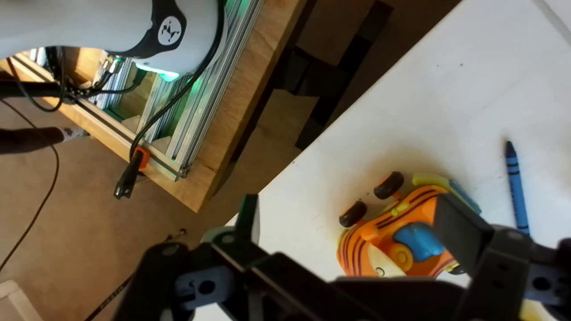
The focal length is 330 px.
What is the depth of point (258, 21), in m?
0.50
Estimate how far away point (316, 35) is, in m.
1.14
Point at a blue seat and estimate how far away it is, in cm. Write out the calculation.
Position in the image: (418, 241)
Endpoints: (407, 224), (428, 258)
Size in pixels = sqrt((428 - 407)^2 + (258 - 224)^2) = 40 px
True size ≈ 3.0 cm
Depth = focal length * true size / size in pixels = 330 * 3.0 / 40 = 24.8 cm
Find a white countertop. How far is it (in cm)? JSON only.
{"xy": [455, 102], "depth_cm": 26.4}
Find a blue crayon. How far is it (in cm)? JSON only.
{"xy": [517, 189], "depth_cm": 25.8}
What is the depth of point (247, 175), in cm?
139.1
